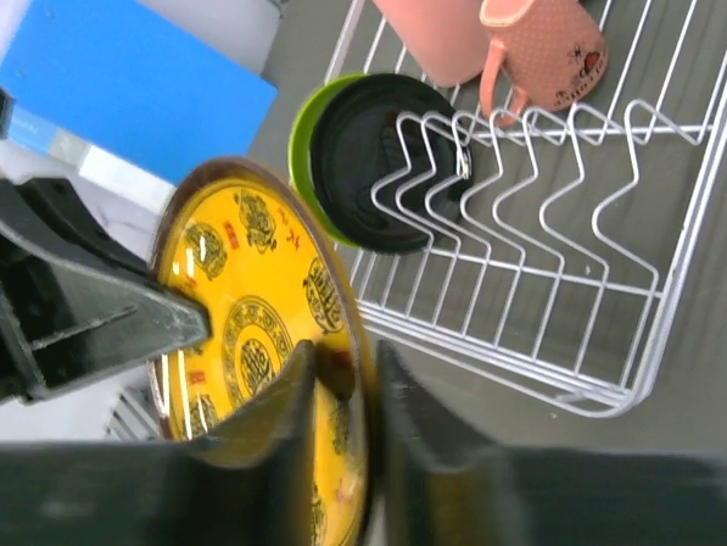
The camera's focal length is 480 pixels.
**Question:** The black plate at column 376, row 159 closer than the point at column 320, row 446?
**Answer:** No

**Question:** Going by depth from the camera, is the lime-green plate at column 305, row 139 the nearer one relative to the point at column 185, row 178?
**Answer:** No

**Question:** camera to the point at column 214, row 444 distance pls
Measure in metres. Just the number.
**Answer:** 0.071

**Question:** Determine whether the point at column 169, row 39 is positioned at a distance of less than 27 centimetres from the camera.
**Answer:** No

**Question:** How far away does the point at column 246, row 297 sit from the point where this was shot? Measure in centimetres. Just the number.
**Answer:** 18.2

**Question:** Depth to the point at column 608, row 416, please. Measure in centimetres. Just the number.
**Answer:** 31.0

